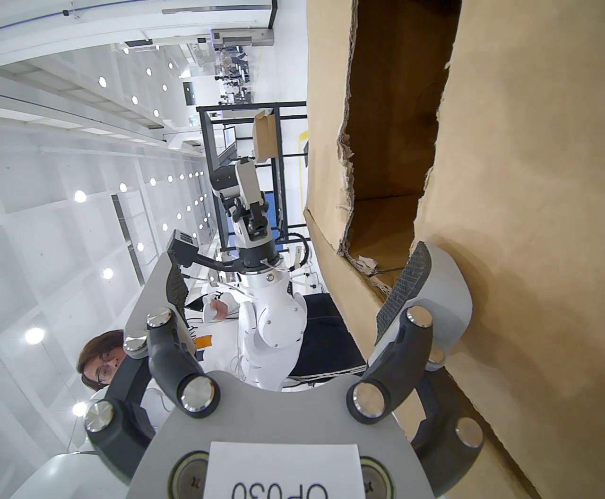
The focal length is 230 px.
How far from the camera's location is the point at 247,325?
1.168ft

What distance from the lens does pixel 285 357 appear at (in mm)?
391

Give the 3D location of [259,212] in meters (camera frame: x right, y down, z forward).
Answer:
(-0.043, -0.039, 0.287)

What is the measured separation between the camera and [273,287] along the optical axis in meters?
0.336

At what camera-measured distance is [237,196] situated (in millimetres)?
350

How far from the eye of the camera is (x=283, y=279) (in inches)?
13.42

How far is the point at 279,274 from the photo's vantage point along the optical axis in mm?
337

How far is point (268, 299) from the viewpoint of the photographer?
337 mm

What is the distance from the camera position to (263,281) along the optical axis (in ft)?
1.086

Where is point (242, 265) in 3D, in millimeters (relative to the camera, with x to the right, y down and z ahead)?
(-76, 34, 340)

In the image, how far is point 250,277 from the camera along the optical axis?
1.083 feet
